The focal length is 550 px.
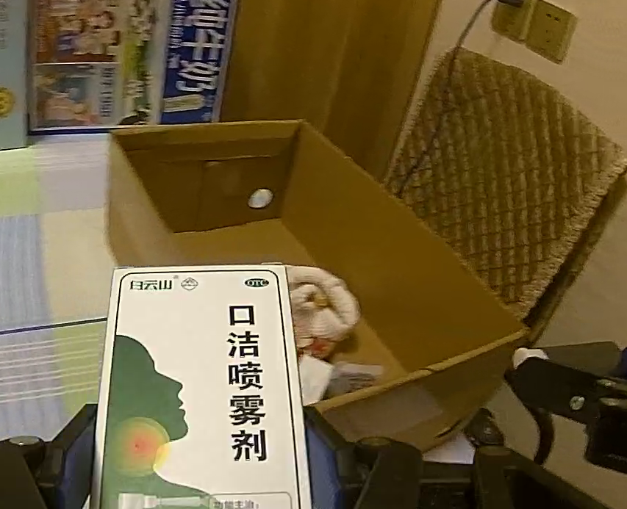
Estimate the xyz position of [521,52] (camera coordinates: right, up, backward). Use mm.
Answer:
(374, 346, -864)

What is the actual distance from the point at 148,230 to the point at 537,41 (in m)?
0.76

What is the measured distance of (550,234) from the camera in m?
0.79

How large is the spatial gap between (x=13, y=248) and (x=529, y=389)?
48.2cm

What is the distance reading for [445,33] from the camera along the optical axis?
100.1cm

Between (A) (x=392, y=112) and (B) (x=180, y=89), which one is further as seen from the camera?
(A) (x=392, y=112)

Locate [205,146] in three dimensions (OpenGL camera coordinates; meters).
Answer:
(-0.104, 0.107, -0.525)

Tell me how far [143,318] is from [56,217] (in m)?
0.47

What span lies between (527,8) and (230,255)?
2.237 ft

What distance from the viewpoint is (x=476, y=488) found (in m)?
0.09

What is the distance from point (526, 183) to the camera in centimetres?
82.9

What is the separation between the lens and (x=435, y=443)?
1.384 ft

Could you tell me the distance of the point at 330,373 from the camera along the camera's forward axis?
0.42 m

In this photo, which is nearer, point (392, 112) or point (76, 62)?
point (76, 62)

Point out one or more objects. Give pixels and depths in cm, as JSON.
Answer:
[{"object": "throat spray carton", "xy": [206, 405], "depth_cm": 12.3}]

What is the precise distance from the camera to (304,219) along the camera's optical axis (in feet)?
1.98

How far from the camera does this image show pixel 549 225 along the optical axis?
79.0 cm
